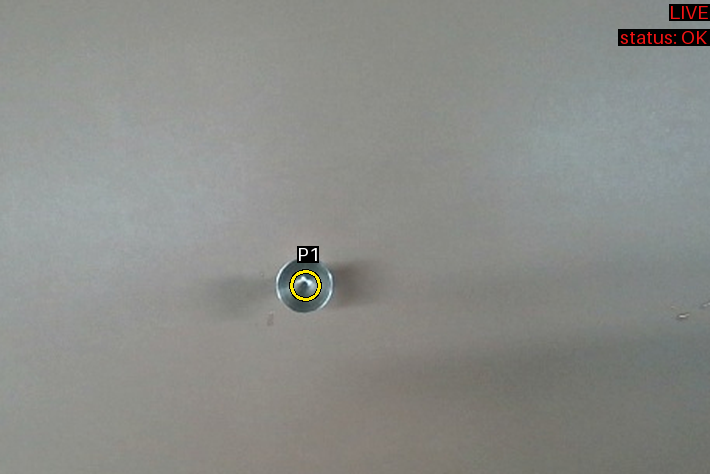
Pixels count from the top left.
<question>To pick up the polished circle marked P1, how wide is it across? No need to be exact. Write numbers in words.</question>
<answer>five centimetres</answer>
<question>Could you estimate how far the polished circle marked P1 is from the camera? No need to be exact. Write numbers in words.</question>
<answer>fifty-three centimetres</answer>
